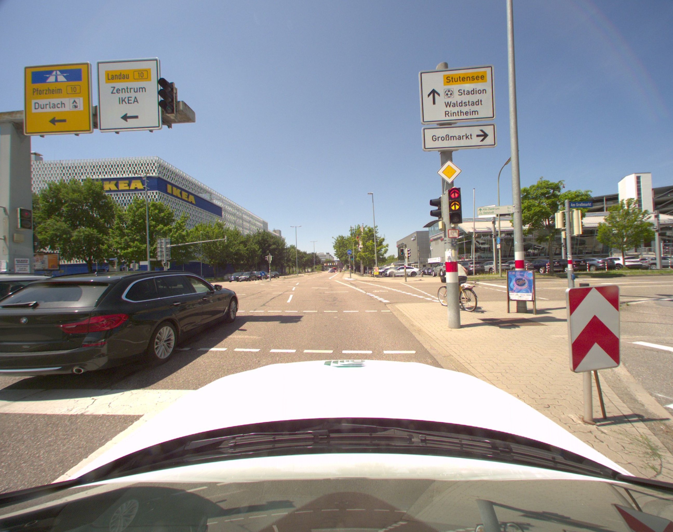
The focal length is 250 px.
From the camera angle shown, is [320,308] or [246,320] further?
[320,308]

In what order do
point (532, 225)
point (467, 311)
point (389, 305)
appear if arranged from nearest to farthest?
1. point (467, 311)
2. point (389, 305)
3. point (532, 225)

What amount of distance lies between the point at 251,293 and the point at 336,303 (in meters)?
7.35

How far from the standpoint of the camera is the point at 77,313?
2.98 metres

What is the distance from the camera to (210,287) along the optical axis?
5694 millimetres

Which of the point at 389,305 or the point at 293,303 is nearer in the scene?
the point at 389,305

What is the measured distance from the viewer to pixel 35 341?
2751mm

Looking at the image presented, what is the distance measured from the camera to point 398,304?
383 inches

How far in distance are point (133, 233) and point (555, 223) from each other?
5496cm

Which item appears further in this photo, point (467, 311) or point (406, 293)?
point (406, 293)

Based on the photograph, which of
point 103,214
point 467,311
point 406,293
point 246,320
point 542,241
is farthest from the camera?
point 103,214

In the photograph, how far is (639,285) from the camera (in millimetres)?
13173

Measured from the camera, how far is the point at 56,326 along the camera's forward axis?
9.47ft

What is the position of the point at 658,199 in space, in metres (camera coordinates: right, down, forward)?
(100.48, -20.19, 79.79)

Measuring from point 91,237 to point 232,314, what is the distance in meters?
52.5

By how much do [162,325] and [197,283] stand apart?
1.68m

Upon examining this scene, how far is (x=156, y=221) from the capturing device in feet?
150

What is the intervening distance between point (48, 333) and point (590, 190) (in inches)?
1069

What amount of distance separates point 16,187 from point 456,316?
1276 cm

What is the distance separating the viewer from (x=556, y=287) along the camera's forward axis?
13841mm

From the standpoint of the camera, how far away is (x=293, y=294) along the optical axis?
544 inches

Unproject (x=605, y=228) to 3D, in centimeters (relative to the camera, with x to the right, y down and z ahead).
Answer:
(2603, -347, 2482)

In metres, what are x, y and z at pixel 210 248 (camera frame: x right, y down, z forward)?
(-28.21, -3.29, 54.34)
